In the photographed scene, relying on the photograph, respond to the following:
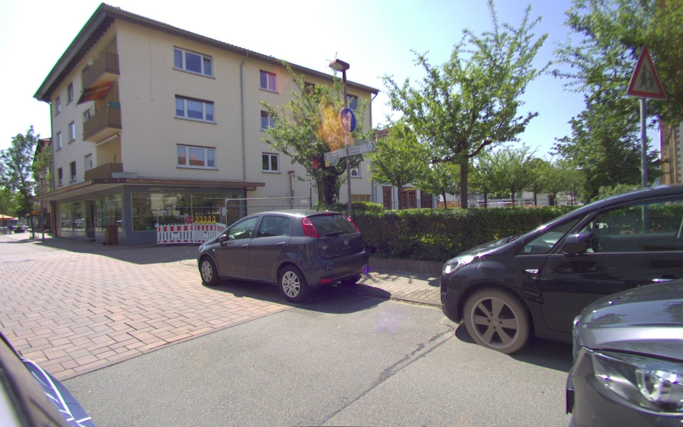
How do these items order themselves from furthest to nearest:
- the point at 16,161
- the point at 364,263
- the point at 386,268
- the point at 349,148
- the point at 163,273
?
the point at 16,161, the point at 163,273, the point at 349,148, the point at 386,268, the point at 364,263

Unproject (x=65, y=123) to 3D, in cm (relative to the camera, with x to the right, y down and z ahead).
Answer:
(-2072, -658, 2714)

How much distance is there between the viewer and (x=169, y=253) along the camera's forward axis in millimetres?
14465

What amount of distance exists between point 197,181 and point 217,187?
49.6 inches

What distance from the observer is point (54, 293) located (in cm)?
697

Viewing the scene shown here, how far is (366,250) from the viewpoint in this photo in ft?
20.7

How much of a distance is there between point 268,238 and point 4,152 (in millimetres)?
35127

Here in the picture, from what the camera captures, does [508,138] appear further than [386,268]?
No

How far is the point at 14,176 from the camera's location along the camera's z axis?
28.9m

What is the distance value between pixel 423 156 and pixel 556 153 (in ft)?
122

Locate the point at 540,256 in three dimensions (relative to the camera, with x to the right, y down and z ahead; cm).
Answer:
(195, 41, 338)

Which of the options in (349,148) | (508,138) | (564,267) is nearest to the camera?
(564,267)

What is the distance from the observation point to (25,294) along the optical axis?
273 inches

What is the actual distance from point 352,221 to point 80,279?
6.73 m

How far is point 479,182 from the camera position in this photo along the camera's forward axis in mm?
21197

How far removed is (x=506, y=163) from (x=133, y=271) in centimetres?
2046

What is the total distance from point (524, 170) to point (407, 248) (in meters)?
19.9

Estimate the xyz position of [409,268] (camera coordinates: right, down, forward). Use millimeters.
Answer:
(1571, 1162, 7595)

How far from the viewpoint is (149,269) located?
32.6ft

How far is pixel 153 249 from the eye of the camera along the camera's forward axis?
1695cm

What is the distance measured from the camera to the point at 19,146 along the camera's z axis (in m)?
29.1

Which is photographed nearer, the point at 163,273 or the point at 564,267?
the point at 564,267

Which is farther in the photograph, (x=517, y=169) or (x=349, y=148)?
(x=517, y=169)
